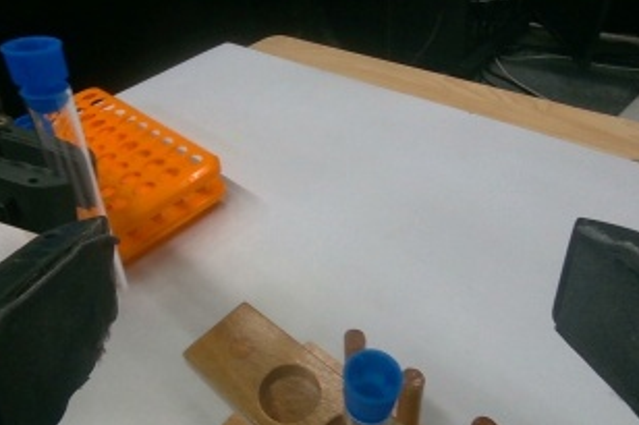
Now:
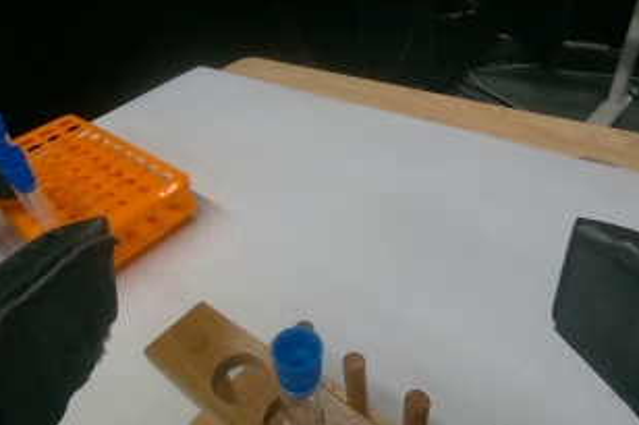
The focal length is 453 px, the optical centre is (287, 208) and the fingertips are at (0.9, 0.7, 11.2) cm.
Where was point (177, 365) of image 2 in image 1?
[221, 373]
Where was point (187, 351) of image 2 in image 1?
[231, 357]
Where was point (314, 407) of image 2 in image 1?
out of view
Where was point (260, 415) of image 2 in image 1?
out of view
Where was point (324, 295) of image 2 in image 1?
[358, 293]
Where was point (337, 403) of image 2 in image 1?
out of view
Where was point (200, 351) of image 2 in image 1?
[244, 358]
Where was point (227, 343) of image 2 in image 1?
[274, 350]
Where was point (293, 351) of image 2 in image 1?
[368, 378]
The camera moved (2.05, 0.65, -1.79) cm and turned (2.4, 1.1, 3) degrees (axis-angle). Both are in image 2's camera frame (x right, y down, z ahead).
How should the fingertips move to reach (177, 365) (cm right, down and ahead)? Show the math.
Same point in image 1: (221, 373)
Lens distortion: small
Without the rotation = (221, 373) rotated by (-2.4, -1.1, -3) degrees = (220, 399)
Disparity in x = 220 - 177 = 43 px
Pixels from centre = 220 - 287 = -67 px
Depth = (focal length * move right - pixels from centre * move ahead) / disparity = (453 * 2.05 - (-67) * (-1.79)) / 43 = (928.65 - 119.93) / 43 = 808.72 / 43 = 18.8 cm
Right of the camera = (x - centre x) * depth / focal length = (177 - 287) * 18.8 / 453 = -4.6 cm
Down from the camera = (y - centre y) * depth / focal length = (365 - 208) * 18.8 / 453 = 6.5 cm
Offset = (right, down, depth) - fingertips = (-4.6, 6.5, 18.8) - (0.9, 0.7, 11.2) = (-5.5, 5.8, 7.6) cm
Is that point where the fingertips would close? no
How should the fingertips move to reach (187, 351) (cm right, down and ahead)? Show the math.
Same point in image 1: (231, 357)
Lens distortion: small
Without the rotation = (231, 357) rotated by (-2.4, -1.1, -3) degrees = (230, 382)
Disparity in x = 230 - 187 = 43 px
Pixels from centre = 230 - 287 = -57 px
Depth = (focal length * move right - pixels from centre * move ahead) / disparity = (453 * 2.05 - (-57) * (-1.79)) / 43 = (928.65 - 102.03) / 43 = 826.62 / 43 = 19.2 cm
Right of the camera = (x - centre x) * depth / focal length = (187 - 287) * 19.2 / 453 = -4.2 cm
Down from the camera = (y - centre y) * depth / focal length = (351 - 208) * 19.2 / 453 = 6.1 cm
Offset = (right, down, depth) - fingertips = (-4.2, 6.1, 19.2) - (0.9, 0.7, 11.2) = (-5.1, 5.4, 8.0) cm
Is that point where the fingertips would close? no
